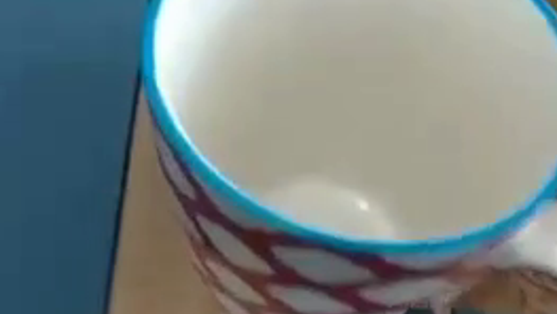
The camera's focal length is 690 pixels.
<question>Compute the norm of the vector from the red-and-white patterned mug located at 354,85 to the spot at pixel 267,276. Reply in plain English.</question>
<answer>The spot at pixel 267,276 lies at a distance from the red-and-white patterned mug located at 354,85 of about 6.6 centimetres.</answer>
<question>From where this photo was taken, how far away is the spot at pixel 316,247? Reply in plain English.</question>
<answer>Seen from the camera, the spot at pixel 316,247 lies at a depth of 11.8 centimetres.</answer>
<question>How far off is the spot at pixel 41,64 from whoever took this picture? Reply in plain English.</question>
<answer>The spot at pixel 41,64 has a depth from the camera of 31.4 centimetres.</answer>
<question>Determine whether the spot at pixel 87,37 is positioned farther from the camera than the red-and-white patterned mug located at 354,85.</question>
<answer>yes</answer>
